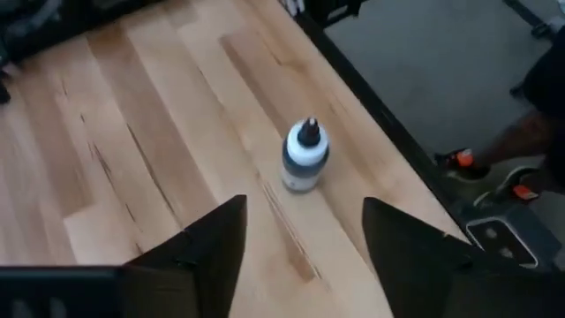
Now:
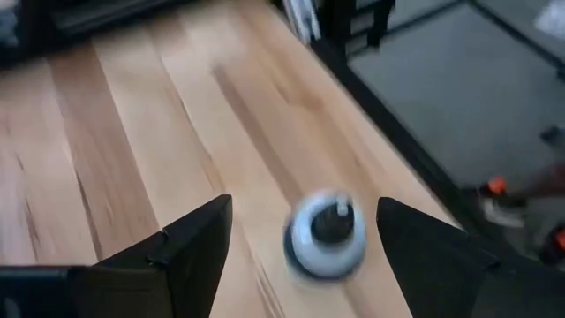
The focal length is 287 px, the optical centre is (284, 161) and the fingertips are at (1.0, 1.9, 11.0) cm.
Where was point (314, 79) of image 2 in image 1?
[300, 47]
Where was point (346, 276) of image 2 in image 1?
[321, 172]
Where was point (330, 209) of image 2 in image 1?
[306, 123]
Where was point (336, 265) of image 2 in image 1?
[314, 157]
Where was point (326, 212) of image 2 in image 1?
[306, 126]
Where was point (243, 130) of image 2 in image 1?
[246, 86]
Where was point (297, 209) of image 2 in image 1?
[287, 135]
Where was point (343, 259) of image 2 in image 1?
[317, 152]
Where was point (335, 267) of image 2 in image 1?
[313, 158]
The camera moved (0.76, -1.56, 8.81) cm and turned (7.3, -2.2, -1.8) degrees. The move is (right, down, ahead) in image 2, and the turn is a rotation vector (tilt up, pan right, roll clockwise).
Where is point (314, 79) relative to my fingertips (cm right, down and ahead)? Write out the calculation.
In image 1: (300, 47)
Lens distortion: small
With the camera's turn undone = (300, 47) rotated by (-7.3, 2.2, 1.8) degrees = (313, 88)
Parallax in y = 88 - 79 = 9 px, too small to triangulate
Depth by eye ≈ 26.0 cm
Right of the camera = (x - centre x) * depth / focal length = (314 - 284) * 26.0 / 287 = 2.7 cm
Down from the camera = (y - centre y) * depth / focal length = (79 - 161) * 26.0 / 287 = -7.4 cm
Offset = (right, down, depth) - fingertips = (2.7, -7.4, 26.0) - (1.0, 1.9, 11.0) = (1.7, -9.3, 15.0) cm
Would the fingertips close on that exact spot? no
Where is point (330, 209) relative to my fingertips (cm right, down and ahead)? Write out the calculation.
In image 1: (306, 123)
Lens distortion: small
With the camera's turn undone = (306, 123) rotated by (-7.3, 2.2, 1.8) degrees = (318, 161)
Parallax in y = 161 - 209 = -48 px
Pixels from centre = 161 - 161 = 0 px
Depth = (focal length * move down - pixels from centre * move ahead) / parallax = (287 * (-1.56) - 0 * 8.81) / (-48) = (-447.72 - 0) / (-48) = -447.72 / (-48) = 9.3 cm
Right of the camera = (x - centre x) * depth / focal length = (330 - 284) * 9.3 / 287 = 1.5 cm
Down from the camera = (y - centre y) * depth / focal length = (209 - 161) * 9.3 / 287 = 1.6 cm
Offset = (right, down, depth) - fingertips = (1.5, 1.6, 9.3) - (1.0, 1.9, 11.0) = (0.5, -0.3, -1.7) cm
Would the fingertips close on that exact spot? yes
